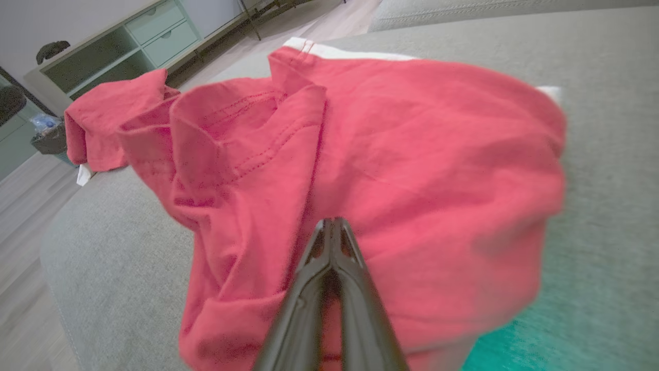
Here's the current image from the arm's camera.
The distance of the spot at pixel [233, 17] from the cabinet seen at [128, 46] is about 90.0 cm.
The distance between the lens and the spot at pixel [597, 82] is 13.8 cm.
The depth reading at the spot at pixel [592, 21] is 18.5 cm.
